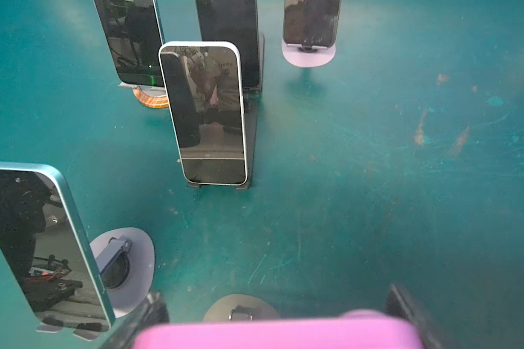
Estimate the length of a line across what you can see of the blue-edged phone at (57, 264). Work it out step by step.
True size ≈ 14.6 cm
Edge pixels: (5, 162), (92, 331)
Size in the image = √((92 − 5)² + (331 − 162)²) = 190 px
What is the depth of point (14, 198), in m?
0.190
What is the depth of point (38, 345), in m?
0.273
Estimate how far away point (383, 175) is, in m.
0.334
